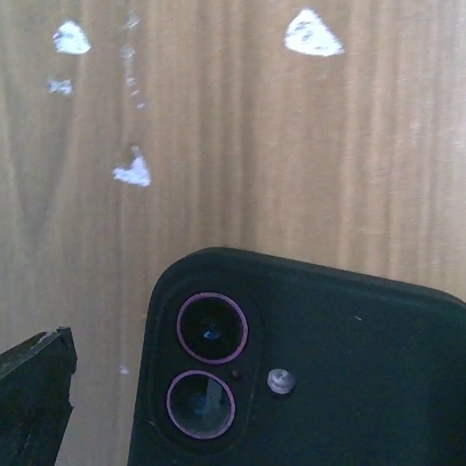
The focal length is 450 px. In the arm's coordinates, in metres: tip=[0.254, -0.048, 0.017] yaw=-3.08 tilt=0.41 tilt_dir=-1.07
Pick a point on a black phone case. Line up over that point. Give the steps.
Black phone case: at (395, 362)
Where the gripper would land: (282, 354)
Error right in the picture ≈ 0.024 m
Error up in the picture ≈ 0.000 m
Picture right, in the arm's axes = (cos(yaw), sin(yaw)) = (cos(-3.08), sin(-3.08)) = (-0.998, -0.062)
Picture up, in the arm's axes = (-sin(yaw), cos(yaw)) = (0.062, -0.998)
Move = error right × picture right + error up × picture up = 0.024 × (-0.998, -0.062) + 0.000 × (0.062, -0.998) = (-0.024, -0.001) m
Goal = tip + move = (0.254, -0.048) + (-0.024, -0.001) = (0.230, -0.049) m
Distance to move = √((-0.024)² + (-0.001)²) = 0.024 m
Lined up to begin with (within 0.02 m)? 0.024 ≥ 0.02, so no
